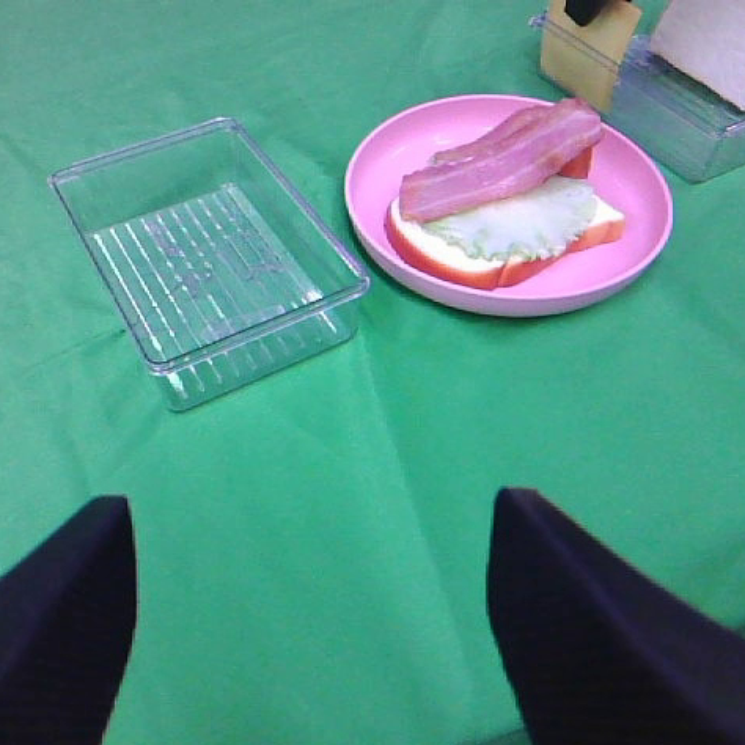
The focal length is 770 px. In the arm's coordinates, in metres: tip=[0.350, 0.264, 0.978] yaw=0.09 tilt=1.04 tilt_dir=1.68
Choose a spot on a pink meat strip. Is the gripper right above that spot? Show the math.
Pink meat strip: pixel (533, 153)
Where the gripper would land: below the picture
Gap right in the picture ~ 0.145 m
Gap up in the picture ~ 0.357 m
Picture right, in the arm's axes = (cos(yaw), sin(yaw)) = (cos(0.09), sin(0.09)) = (0.996, 0.090)
Picture up, in the arm's axes = (-sin(yaw), cos(yaw)) = (-0.090, 0.996)
Move = gap right * picture right + gap up * picture up = 0.145 * (0.996, 0.090) + 0.357 * (-0.090, 0.996) = (0.112, 0.369) m
Target = tip + move = (0.350, 0.264) + (0.112, 0.369) = (0.462, 0.633) m
Distance to move = sqrt(0.112**2 + 0.369**2) = 0.386 m
Lined up (within 0.02 m)? 0.386 >= 0.02, so no
